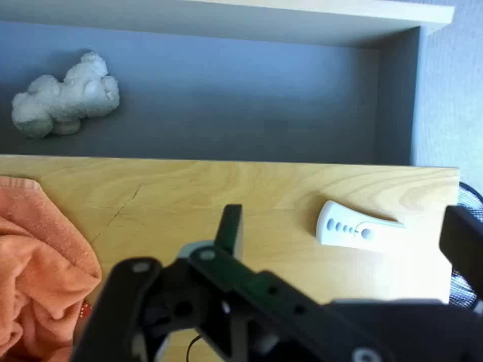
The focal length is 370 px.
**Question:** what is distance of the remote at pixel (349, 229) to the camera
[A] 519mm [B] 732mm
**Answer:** A

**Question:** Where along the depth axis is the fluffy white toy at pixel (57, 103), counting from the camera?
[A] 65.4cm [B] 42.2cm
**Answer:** A

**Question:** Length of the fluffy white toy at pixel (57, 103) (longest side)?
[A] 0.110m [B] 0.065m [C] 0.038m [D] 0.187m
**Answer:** D

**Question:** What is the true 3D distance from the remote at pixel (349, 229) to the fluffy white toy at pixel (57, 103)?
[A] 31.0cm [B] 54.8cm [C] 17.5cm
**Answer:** B

